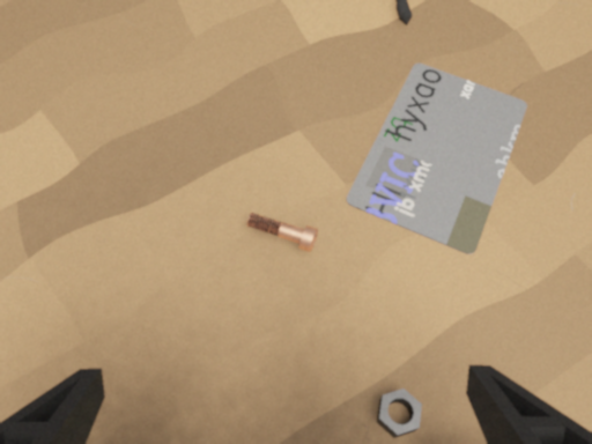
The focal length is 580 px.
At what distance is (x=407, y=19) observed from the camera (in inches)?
11.06

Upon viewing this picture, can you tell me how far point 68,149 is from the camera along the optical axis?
240 millimetres

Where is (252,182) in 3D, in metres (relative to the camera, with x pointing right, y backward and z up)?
(-0.018, -0.236, 0.016)

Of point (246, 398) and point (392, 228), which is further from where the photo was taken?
point (392, 228)

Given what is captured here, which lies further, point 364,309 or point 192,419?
point 364,309

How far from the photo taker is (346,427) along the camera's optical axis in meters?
0.19

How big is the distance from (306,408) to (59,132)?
0.498 ft

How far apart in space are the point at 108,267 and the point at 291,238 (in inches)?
2.70

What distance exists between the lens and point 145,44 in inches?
10.69

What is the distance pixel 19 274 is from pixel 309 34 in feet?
0.55

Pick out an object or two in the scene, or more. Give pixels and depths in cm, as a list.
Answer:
- bolt (285, 230): 21.7 cm
- card (439, 157): 24.5 cm
- nut (411, 407): 18.9 cm

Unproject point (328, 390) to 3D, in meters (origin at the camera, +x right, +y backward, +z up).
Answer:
(0.011, -0.196, -0.056)

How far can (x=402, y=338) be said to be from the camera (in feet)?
0.68

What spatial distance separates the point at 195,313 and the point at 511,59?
0.620 ft

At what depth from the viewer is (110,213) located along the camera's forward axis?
22.6 centimetres

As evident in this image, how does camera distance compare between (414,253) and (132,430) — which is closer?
(132,430)

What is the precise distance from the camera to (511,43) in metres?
0.28

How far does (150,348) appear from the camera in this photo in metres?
0.20
